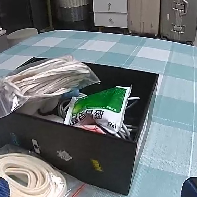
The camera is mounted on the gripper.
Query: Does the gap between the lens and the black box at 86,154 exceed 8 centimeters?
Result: Yes
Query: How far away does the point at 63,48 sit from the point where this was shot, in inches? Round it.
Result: ~21 inches
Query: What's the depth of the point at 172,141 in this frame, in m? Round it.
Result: ~0.25 meters
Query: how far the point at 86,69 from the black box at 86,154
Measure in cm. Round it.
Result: ~9 centimeters
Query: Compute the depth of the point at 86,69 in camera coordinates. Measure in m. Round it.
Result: ~0.22 meters
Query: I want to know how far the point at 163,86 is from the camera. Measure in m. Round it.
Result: ~0.36 meters
